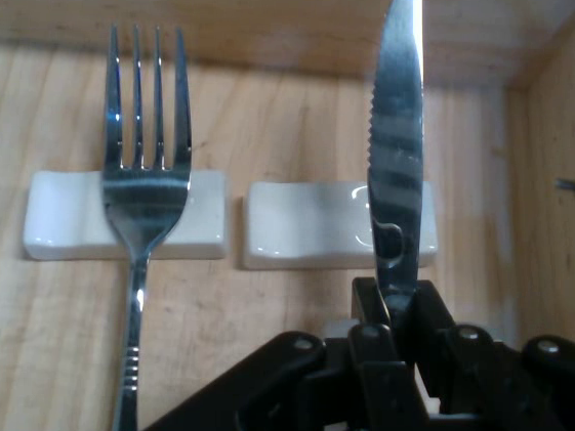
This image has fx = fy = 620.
### How far would I have to move to get from the surface at x=257, y=124 to the surface at x=271, y=372 in a straight line? Answer in a sentence.
The surface at x=257, y=124 and the surface at x=271, y=372 are 6.6 inches apart.

### How far would I have to move to get from the silver serrated table knife at x=397, y=163 to the silver fork at x=144, y=188 in a straight line? Answer in a sentence.
The silver serrated table knife at x=397, y=163 and the silver fork at x=144, y=188 are 4.3 inches apart.

### How far would I have to move to get from the surface at x=442, y=316 to the surface at x=1, y=422 in a straight line? Answer in a sentence.
The surface at x=442, y=316 and the surface at x=1, y=422 are 6.5 inches apart.

### How far would I have to move to get from the surface at x=337, y=272 to the surface at x=29, y=291 in a straight line? Answer in a sentence.
The surface at x=337, y=272 and the surface at x=29, y=291 are 4.8 inches apart.

### Check whether the distance from the camera to the silver serrated table knife at x=397, y=163 is below 10 inches.
yes

### From where the camera stands, is the surface at x=194, y=249 or the surface at x=442, y=316 closer? Answer in a sentence.
Of the surface at x=194, y=249 and the surface at x=442, y=316, the one in front from the camera's view is the surface at x=442, y=316.

### The surface at x=257, y=124 further away than the silver fork at x=144, y=188?
yes

### Is the camera closer to the surface at x=337, y=272 than to the surface at x=271, y=372?
no

